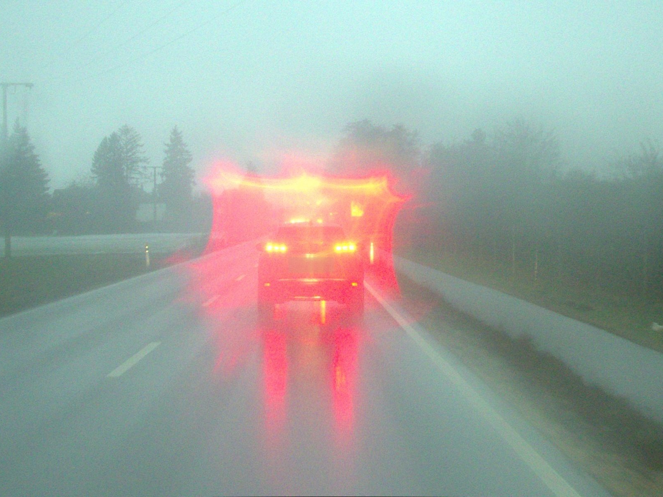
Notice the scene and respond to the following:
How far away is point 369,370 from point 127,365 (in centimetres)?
788

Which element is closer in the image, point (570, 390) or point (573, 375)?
point (570, 390)

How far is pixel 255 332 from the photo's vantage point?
22170 mm

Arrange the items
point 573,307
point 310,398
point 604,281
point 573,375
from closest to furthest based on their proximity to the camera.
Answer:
point 573,375
point 310,398
point 573,307
point 604,281

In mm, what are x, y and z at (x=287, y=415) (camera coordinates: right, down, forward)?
(-687, 2586, 22181)

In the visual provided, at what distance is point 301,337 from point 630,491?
14.0 meters

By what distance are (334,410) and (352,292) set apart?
6.07 ft

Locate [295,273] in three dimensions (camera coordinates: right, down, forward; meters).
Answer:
(-0.56, 0.39, 22.18)

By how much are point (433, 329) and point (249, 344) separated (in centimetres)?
296

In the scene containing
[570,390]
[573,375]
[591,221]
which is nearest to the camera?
[570,390]

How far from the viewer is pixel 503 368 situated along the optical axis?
1604 centimetres

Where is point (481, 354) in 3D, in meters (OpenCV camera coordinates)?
(1.89, 1.32, 17.87)

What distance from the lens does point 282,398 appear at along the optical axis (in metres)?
22.2

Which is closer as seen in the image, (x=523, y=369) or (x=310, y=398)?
(x=523, y=369)

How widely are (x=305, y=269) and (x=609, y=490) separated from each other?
13.6 m

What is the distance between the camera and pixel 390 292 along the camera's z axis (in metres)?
22.3

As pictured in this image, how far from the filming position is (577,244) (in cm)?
4438

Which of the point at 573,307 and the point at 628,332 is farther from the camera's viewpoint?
the point at 573,307

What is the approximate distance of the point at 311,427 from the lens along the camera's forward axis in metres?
22.1

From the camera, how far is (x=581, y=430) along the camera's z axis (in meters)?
11.3

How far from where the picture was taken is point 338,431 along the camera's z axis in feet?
72.6

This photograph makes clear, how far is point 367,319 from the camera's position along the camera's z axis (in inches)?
876

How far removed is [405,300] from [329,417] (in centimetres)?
217
